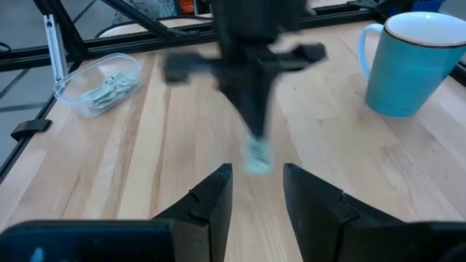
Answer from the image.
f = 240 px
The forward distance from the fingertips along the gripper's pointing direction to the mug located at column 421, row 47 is 0.187 m.
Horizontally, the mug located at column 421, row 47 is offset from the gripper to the right.
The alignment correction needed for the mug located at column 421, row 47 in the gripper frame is 0.202 m to the right and 0.053 m up.
